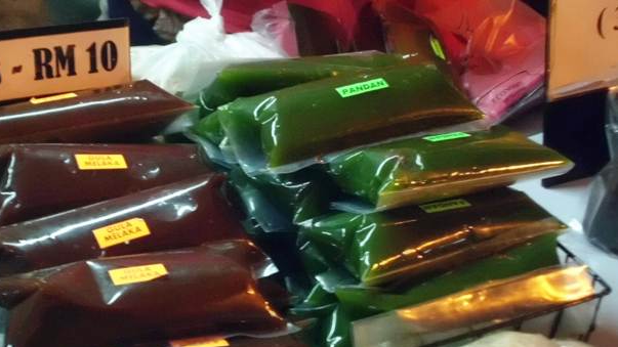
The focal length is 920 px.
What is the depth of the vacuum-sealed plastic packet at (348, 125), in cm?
75.6
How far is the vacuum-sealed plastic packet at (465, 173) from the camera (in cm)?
71.1
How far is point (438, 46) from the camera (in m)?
1.084
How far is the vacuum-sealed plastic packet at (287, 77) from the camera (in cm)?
82.6
